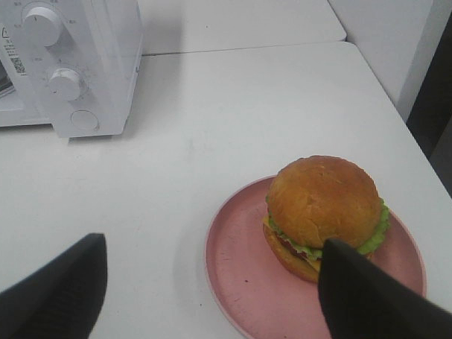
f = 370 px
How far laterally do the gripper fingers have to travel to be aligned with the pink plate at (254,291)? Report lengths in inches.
For the pink plate at (254,291): 1.6in right.
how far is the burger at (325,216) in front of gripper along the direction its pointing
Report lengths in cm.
Approximately 17.9cm.
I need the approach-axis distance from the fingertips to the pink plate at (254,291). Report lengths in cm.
19.6cm along the approach axis.
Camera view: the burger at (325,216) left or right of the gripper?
My answer: right.
